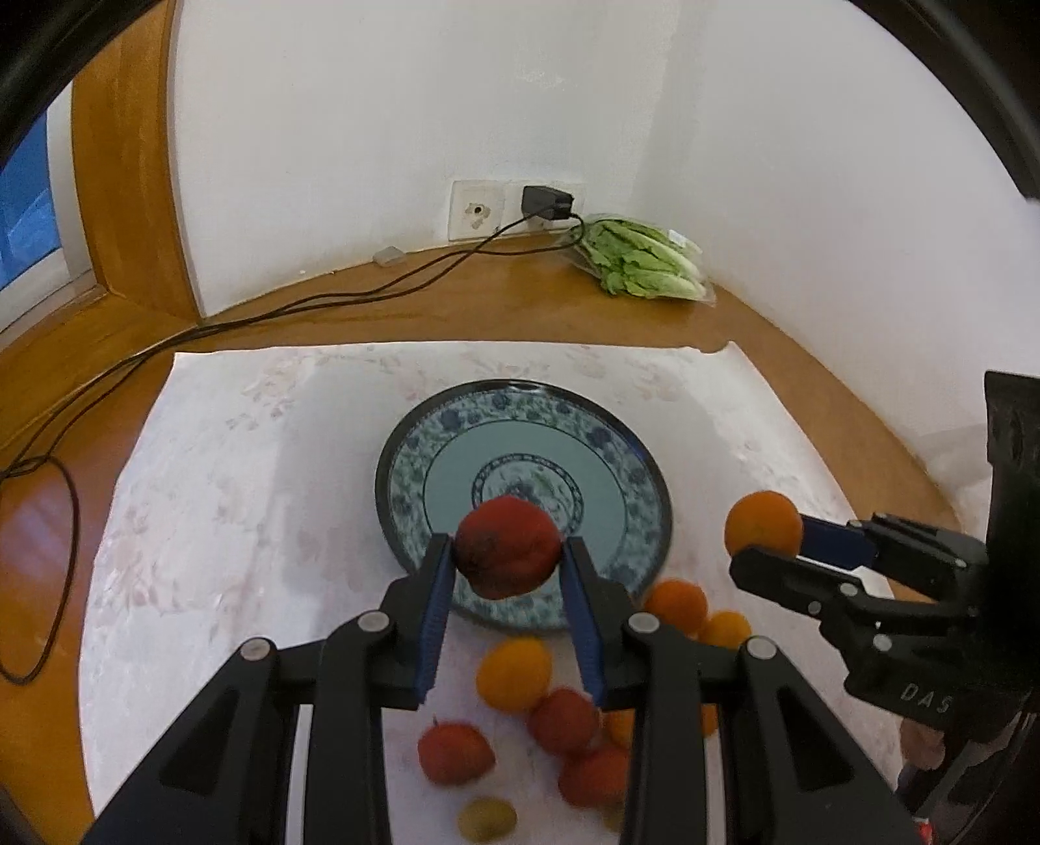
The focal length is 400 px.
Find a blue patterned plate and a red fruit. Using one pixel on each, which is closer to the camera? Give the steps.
Blue patterned plate: at (448, 442), depth ≈ 25.2 cm
Red fruit: at (507, 544), depth ≈ 10.8 cm
Compare the depths: 10.8 < 25.2
Answer: red fruit
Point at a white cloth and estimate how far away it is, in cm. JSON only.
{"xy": [215, 467], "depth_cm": 21.2}
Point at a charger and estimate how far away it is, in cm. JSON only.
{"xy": [546, 202], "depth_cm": 47.6}
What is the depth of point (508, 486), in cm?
23.8
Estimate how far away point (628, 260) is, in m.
0.46
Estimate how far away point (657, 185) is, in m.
0.61
